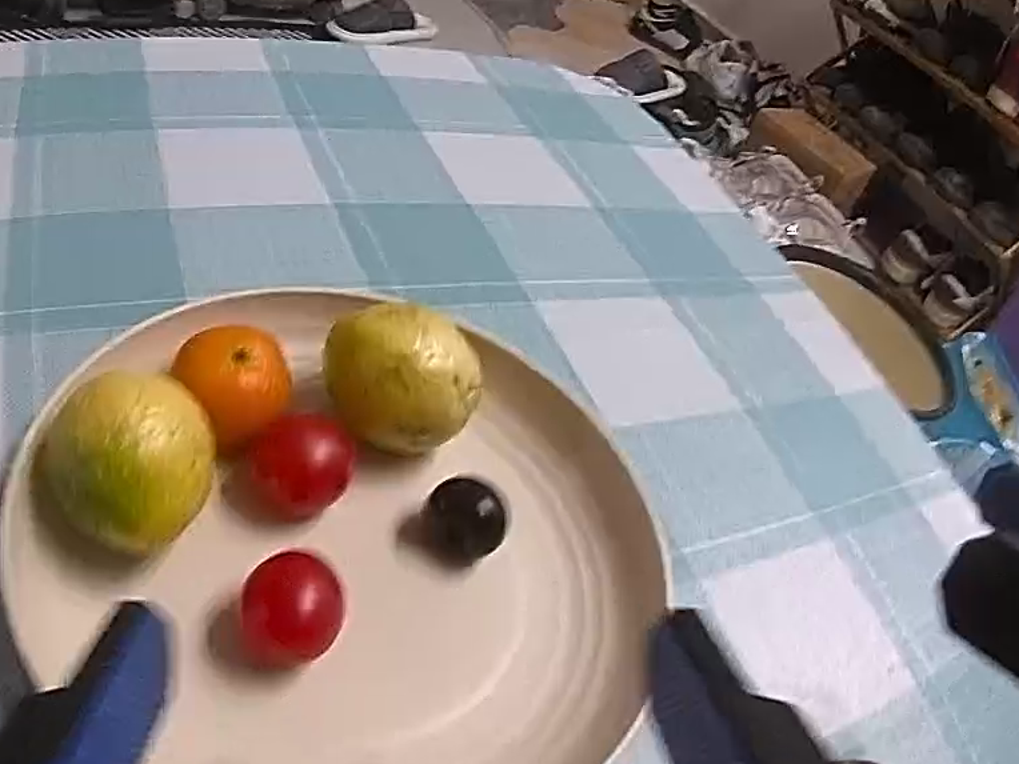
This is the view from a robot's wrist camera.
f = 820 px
is the red tomato located at (292,596) thinner than 10 mm across
no

How far is the cream plate located at (470,698) away from the red tomato located at (292,596)? I need it in mm. Answer in a sentence.
The distance separating the cream plate located at (470,698) and the red tomato located at (292,596) is roughly 62 mm.

